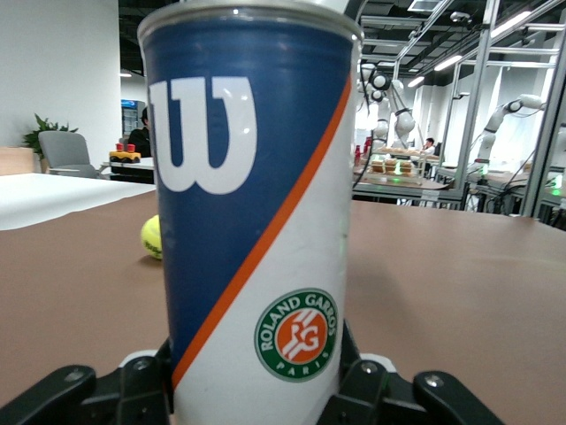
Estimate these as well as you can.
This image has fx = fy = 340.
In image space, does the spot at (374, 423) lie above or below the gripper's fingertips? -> The spot at (374, 423) appears below the gripper's fingertips in the picture.
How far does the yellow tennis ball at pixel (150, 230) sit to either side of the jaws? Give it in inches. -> My estimate is 6.8 in to the left.
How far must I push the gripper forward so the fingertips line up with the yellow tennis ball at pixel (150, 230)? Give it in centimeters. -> Something like 29.8 cm.
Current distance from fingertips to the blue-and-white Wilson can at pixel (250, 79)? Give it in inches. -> My estimate: 4.9 in.
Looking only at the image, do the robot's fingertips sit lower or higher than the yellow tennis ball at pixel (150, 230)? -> The robot's fingertips are lower in the image.
